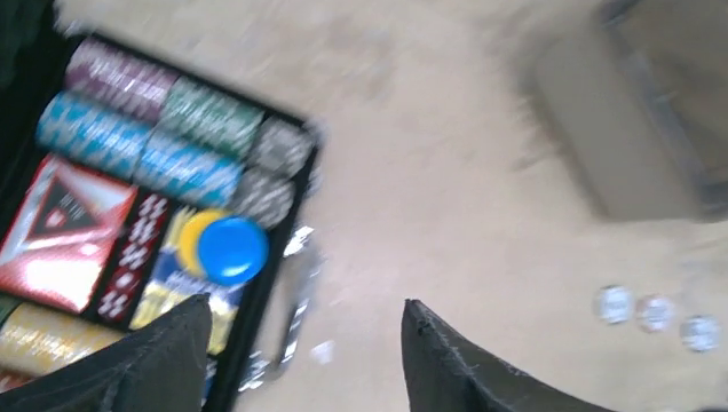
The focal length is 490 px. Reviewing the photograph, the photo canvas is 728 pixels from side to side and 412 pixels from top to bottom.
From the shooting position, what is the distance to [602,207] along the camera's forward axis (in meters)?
0.523

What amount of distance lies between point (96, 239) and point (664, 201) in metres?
0.470

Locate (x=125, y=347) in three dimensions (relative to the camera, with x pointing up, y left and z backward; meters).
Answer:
(-0.029, 0.049, -0.096)

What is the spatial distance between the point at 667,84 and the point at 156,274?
422 mm

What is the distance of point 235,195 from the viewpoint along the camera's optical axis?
0.355 m

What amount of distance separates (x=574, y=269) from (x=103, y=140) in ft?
1.455

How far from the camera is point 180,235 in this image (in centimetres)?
34.6

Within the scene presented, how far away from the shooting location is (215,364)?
1.116 feet

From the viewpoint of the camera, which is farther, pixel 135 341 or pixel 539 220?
pixel 539 220

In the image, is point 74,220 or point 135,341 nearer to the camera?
point 135,341

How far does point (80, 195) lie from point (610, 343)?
1.648 feet

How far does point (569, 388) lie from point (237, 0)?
47.6 centimetres

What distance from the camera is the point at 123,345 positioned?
0.321ft

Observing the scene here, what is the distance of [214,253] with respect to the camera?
34.5 cm

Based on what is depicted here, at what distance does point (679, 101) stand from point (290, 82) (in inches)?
12.52

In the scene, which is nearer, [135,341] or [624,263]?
[135,341]

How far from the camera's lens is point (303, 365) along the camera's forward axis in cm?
39.3

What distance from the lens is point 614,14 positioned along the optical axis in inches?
16.49

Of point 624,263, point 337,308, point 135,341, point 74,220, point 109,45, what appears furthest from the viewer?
point 624,263

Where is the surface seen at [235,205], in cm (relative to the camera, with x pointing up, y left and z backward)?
(0.0, 9.5, -35.6)

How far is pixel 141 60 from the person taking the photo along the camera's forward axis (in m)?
0.353

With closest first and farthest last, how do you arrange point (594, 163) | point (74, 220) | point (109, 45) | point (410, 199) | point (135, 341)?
point (135, 341) → point (74, 220) → point (109, 45) → point (410, 199) → point (594, 163)

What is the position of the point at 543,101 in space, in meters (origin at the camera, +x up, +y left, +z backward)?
(0.109, -0.186, -0.531)
